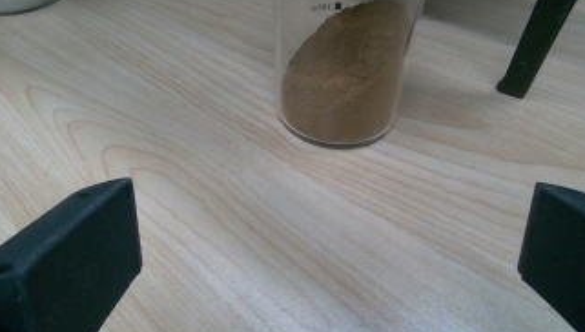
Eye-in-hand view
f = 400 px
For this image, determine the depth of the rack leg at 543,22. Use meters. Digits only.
0.154

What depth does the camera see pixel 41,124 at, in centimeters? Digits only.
16.0

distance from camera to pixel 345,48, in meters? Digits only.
0.124

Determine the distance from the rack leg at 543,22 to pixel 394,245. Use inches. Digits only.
4.4

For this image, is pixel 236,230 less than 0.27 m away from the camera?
Yes.

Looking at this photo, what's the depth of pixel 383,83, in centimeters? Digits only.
13.5

